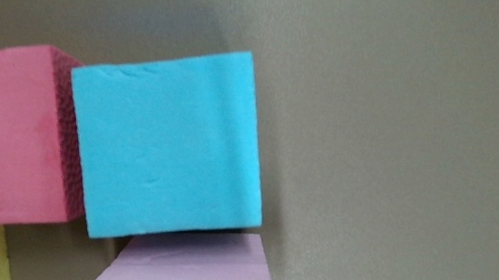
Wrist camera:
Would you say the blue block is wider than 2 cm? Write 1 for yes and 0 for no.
1

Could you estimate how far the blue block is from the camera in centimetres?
11.9 cm.

